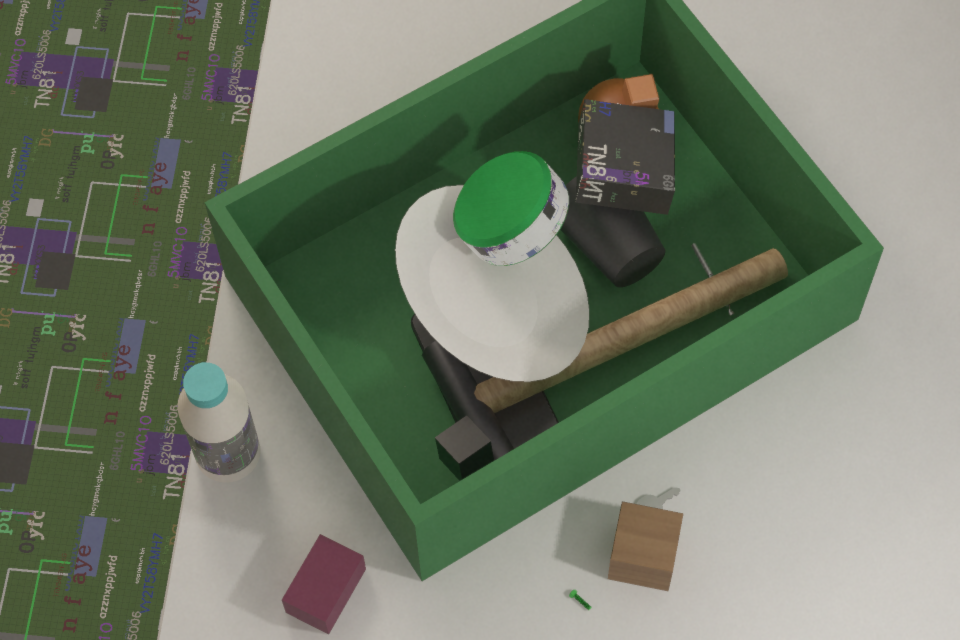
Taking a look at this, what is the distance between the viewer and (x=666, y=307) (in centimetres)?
154.4

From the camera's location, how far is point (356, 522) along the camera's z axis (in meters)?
1.510

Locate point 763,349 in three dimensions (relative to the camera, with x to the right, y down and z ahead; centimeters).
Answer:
(21.1, 2.2, 150.3)

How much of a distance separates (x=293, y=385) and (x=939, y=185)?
0.544 m

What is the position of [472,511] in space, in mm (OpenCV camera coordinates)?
(-5, 135, 1426)

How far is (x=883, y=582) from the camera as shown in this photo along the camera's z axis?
1.484 metres

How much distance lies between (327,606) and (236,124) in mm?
1333

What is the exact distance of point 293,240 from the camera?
159.4cm

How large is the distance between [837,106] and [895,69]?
0.204 feet

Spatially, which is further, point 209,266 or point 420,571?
point 209,266

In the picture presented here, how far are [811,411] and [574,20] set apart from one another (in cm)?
35.2

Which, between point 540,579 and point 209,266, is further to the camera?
point 209,266

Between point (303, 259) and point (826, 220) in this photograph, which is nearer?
point (826, 220)

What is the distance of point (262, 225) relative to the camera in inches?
60.90

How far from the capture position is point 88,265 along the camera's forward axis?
2.591m

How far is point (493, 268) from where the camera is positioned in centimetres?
154.1

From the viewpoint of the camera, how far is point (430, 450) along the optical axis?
1531 millimetres
